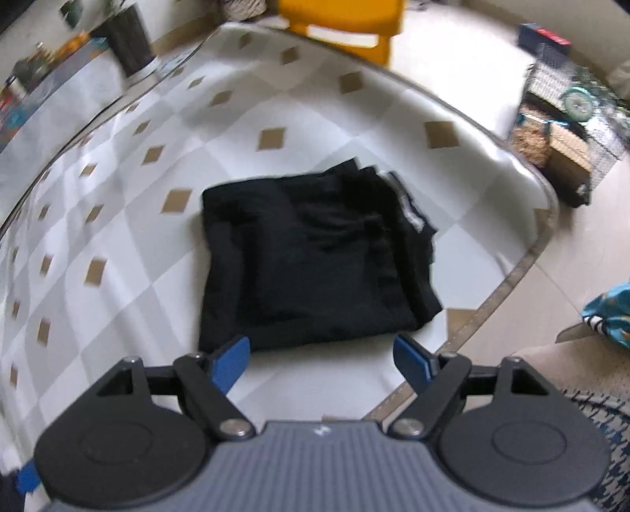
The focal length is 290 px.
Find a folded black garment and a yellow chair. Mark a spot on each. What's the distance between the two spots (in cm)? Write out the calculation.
Folded black garment: at (310, 259), depth ≈ 31.3 cm
Yellow chair: at (342, 19), depth ≈ 42.2 cm
Difference in the image plane ≈ 49.3 cm
Depth difference = 42.2 - 31.3 = 10.9 cm
Straight-line distance = √(difference in the image plane² + depth difference²) = √(49.3² + 10.9²) = 50.5 cm
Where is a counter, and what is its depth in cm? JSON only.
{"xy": [117, 166], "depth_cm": 50.2}
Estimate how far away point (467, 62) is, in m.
0.925
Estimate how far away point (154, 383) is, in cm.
8.0
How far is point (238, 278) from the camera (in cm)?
30.9
